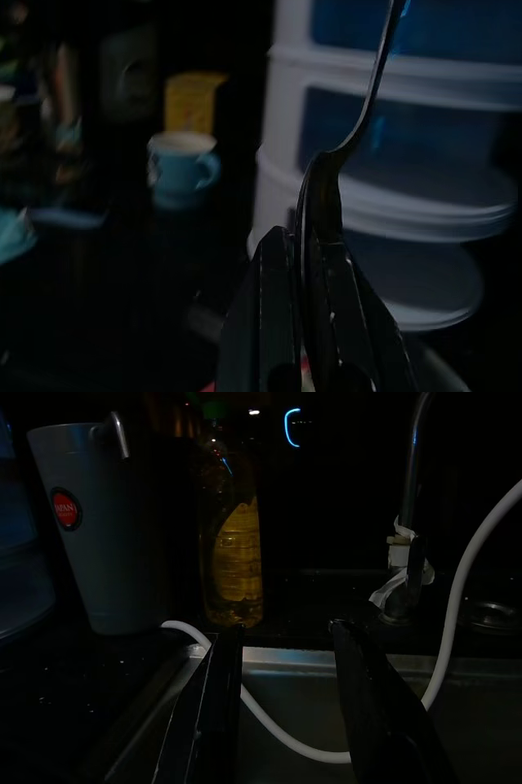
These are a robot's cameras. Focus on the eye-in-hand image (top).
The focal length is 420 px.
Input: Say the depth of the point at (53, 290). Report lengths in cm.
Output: 38.8 cm
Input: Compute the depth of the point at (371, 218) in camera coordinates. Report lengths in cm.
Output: 32.1 cm
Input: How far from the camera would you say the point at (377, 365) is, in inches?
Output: 2.6 in
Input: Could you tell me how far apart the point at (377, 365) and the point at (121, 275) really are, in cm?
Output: 39.0 cm
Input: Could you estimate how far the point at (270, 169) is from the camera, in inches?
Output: 14.8 in
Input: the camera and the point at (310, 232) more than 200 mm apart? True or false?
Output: False
